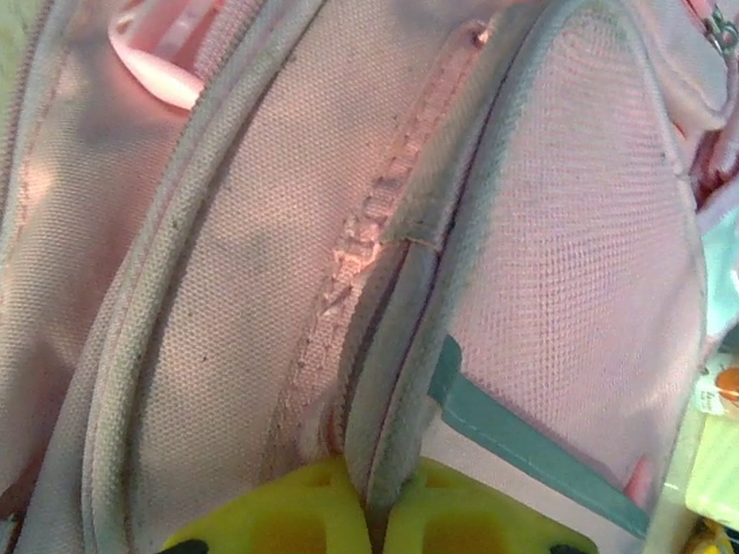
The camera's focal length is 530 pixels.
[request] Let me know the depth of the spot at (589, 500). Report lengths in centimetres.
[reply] 15.6 centimetres
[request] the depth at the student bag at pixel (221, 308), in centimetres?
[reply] 9.2 centimetres
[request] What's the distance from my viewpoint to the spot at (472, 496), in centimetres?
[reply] 7.3 centimetres
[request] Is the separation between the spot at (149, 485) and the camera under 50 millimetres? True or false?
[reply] false
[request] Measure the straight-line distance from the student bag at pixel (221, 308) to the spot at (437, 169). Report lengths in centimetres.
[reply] 4.4 centimetres
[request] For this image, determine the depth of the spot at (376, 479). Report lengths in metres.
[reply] 0.074 metres
